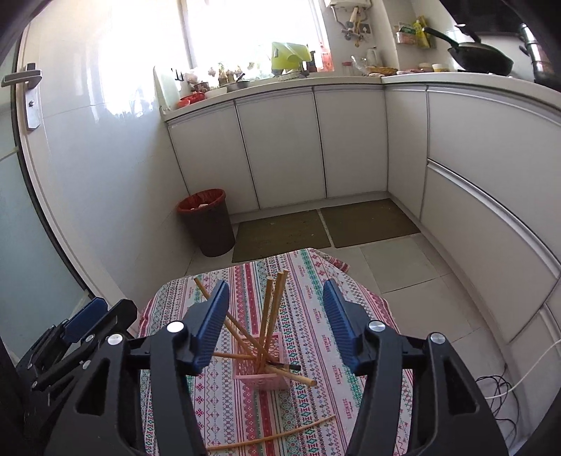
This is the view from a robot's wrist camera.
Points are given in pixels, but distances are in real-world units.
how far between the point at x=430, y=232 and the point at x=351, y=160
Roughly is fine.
58 cm
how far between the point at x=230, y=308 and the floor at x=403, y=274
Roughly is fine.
70 cm
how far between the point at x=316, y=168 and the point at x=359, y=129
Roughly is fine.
33 cm
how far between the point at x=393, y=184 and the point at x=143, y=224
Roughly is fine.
130 cm
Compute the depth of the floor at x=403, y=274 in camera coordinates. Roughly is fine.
78 cm
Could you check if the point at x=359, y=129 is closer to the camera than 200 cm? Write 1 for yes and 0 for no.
1
